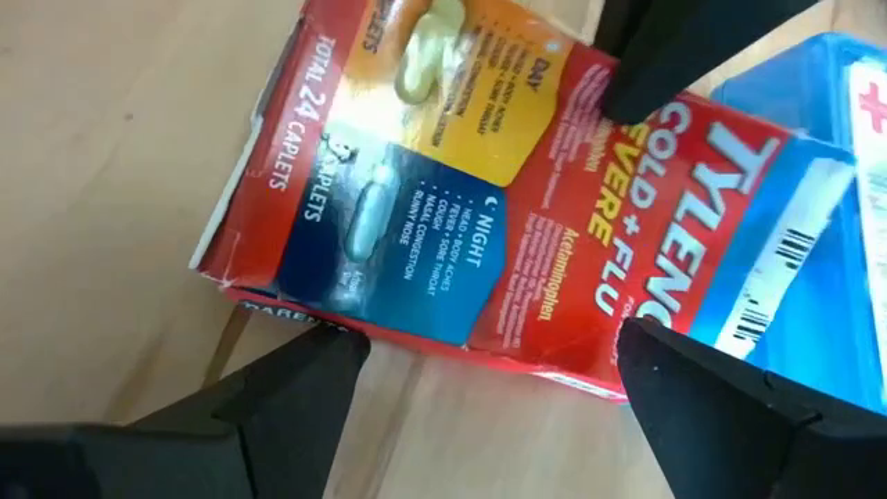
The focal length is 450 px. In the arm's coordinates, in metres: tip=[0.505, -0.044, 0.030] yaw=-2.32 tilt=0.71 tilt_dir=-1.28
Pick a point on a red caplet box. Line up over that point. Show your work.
Red caplet box: pixel (471, 208)
Spot straight below the gripper: (489, 330)
Offset right in the picture: about -0.013 m
Offset up in the picture: about 0.023 m
Picture right, in the arm's axes = (cos(yaw), sin(yaw)) = (cos(-2.32), sin(-2.32)) = (-0.681, -0.732)
Picture up, in the arm's axes = (-sin(yaw), cos(yaw)) = (0.732, -0.681)
Move = offset right * picture right + offset up * picture up = -0.013 * (-0.681, -0.732) + 0.023 * (0.732, -0.681) = (0.026, -0.006) m
Goal = tip + move = (0.505, -0.044) + (0.026, -0.006) = (0.531, -0.050) m
Length of the move = sqrt(0.026^2 + (-0.006)^2) = 0.027 m
Lined up already (within 0.02 m)? 0.027 >= 0.02, so no
